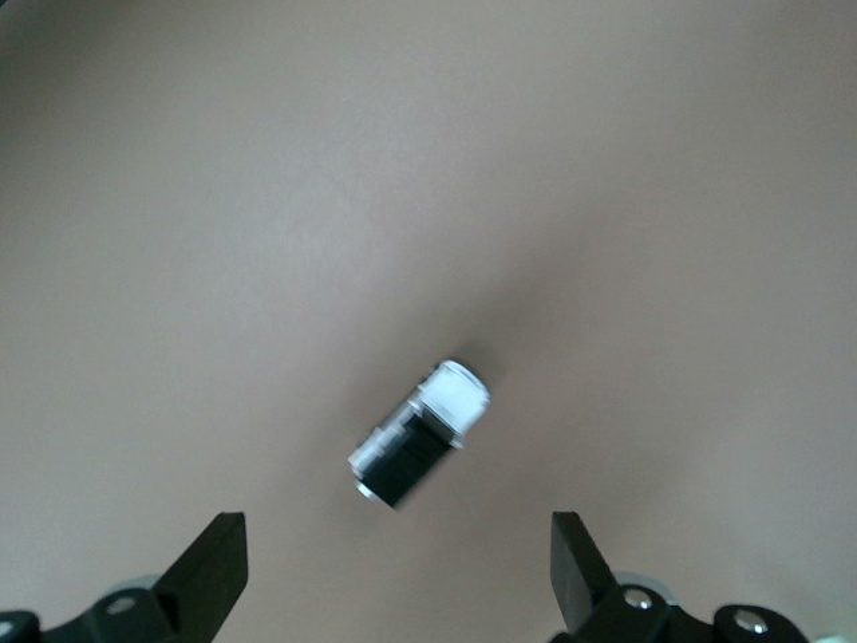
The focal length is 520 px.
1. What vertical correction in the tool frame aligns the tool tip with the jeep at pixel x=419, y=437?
down by 4.6 centimetres
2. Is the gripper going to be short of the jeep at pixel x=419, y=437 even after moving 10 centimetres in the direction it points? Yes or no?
yes
